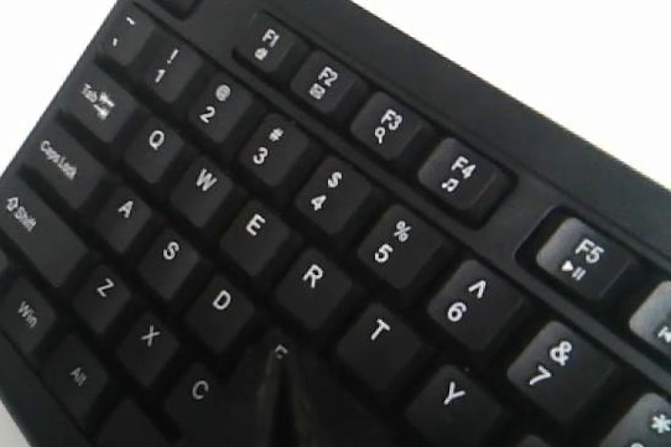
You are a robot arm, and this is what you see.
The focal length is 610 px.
How far is the keyboard located at (254, 165) from me, looking through this camera?
A: 9.2 inches
B: 5.8 inches
C: 14.6 inches
D: 23.1 inches
B
Give the lateral move that would center the gripper on the keyboard located at (254, 165). Give it in inches.
0.2 inches to the left
camera view, up or down, to get the fingers pointed at the keyboard located at (254, 165)
A: down
B: up
B
